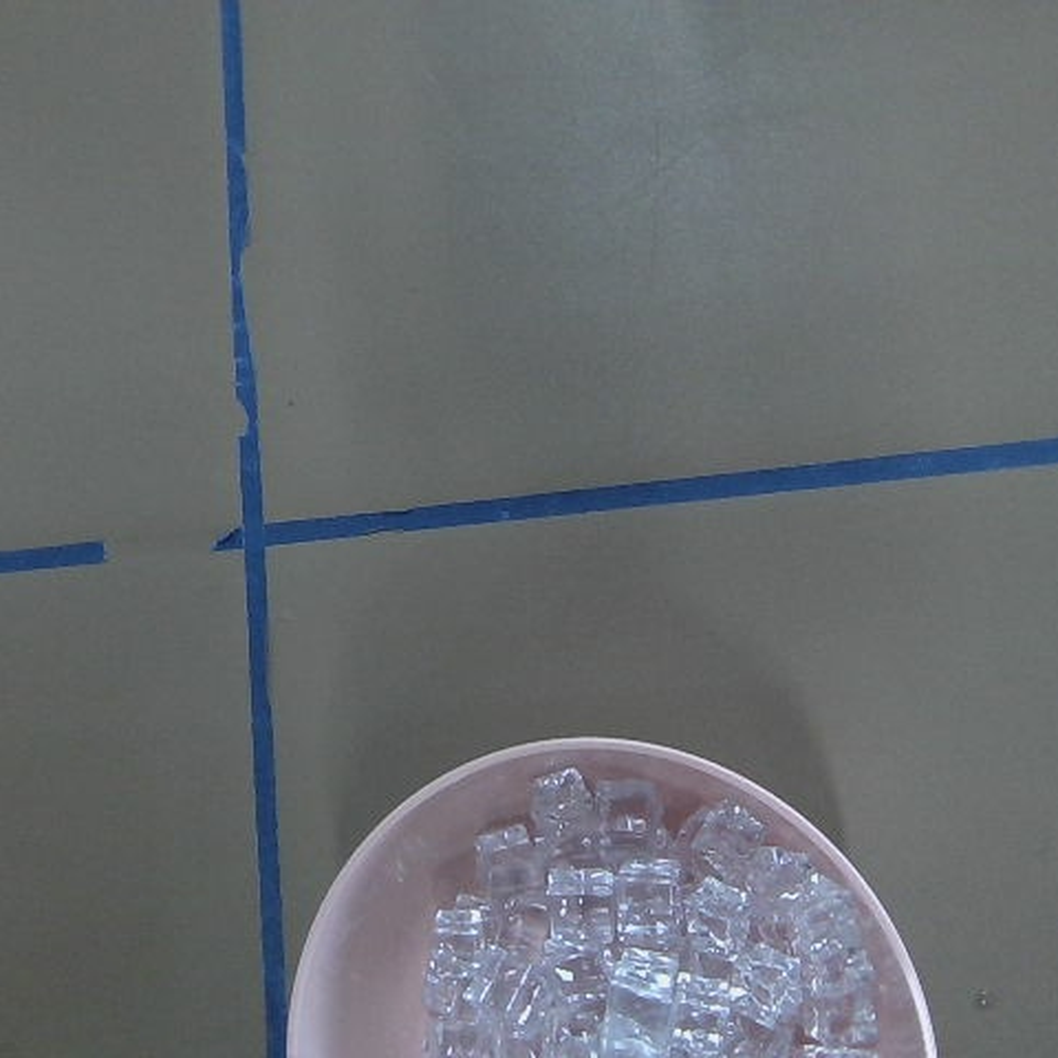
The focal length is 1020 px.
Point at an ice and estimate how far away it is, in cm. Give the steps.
Position in the image: (642, 981)
Edges: (609, 1001), (670, 1009)
Size in the image = √((670 − 609)² + (1009 − 1001)²) = 62 px
True size ≈ 2.2 cm
Distance from the camera = focal length × true size / size in the image = 1020 × 2.2 / 62 = 36.2 cm
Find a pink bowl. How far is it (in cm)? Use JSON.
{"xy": [358, 990], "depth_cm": 36.2}
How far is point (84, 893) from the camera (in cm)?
45.3
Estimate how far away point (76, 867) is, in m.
0.455
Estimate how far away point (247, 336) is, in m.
0.464
